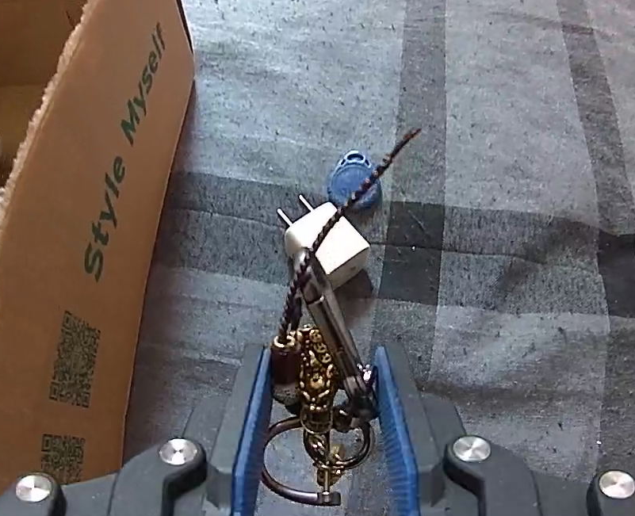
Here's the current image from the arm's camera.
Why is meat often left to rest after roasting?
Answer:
So it keeps more of its juices
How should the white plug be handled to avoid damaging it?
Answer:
Grip it by its solid white body and avoid bending the metal prongs.
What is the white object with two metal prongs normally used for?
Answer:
Plugging into a wall outlet to supply power
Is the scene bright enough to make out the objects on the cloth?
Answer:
Yes, the scene is lit well enough to make out the objects clearly.
Would you say the brassy keychain at column 312, row 380 or the brown cardboard box at column 79, row 190 is farther from the camera?
Answer:
brown cardboard box
